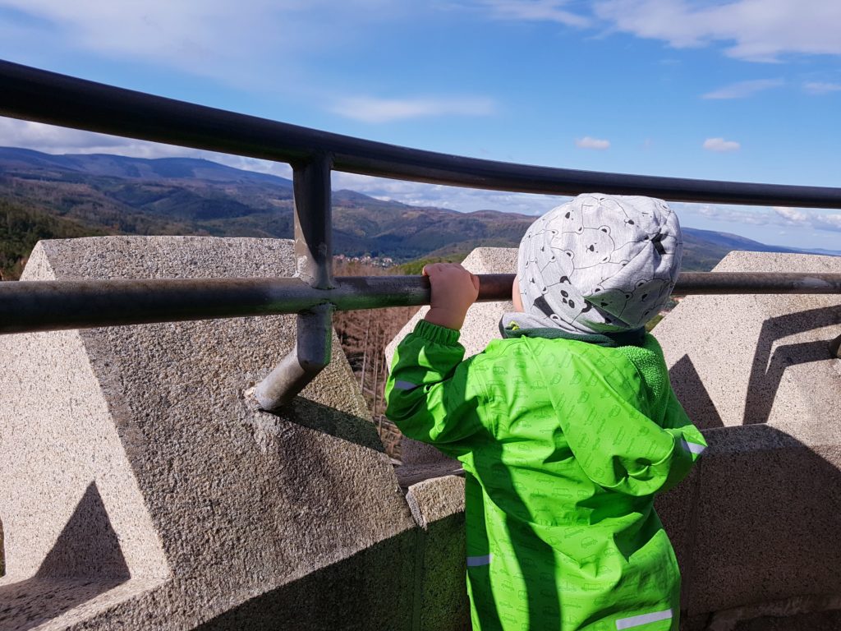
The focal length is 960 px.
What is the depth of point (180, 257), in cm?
117.9
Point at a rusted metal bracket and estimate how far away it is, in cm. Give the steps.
Location: (317, 278)
Edge pixels: (287, 402), (324, 154)
Apparent span = √((324 - 287)² + (402 - 154)²) = 251 px
Physical span ≈ 27.6 cm
Distance from the camera = focal length · physical span / apparent span = 960 · 27.6 / 251 = 105.6 cm
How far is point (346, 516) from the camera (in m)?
1.158
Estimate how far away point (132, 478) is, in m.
1.011
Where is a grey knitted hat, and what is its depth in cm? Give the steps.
Location: (599, 265)
Edge pixels: (504, 317), (679, 230)
Apparent span = √((679 - 504)² + (317 - 230)²) = 195 px
Physical span ≈ 23.0 cm
Distance from the camera = focal length · physical span / apparent span = 960 · 23.0 / 195 = 113.2 cm
